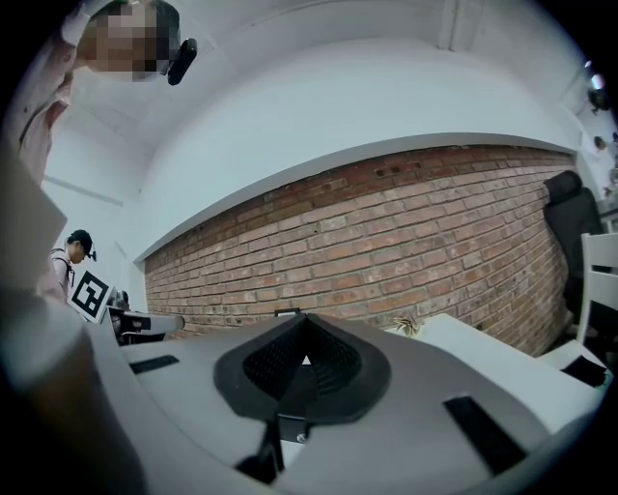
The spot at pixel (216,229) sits 76.9 cm from the camera.
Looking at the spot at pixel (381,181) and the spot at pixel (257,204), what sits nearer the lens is the spot at pixel (381,181).
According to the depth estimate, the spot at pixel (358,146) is 46.3 cm from the camera.
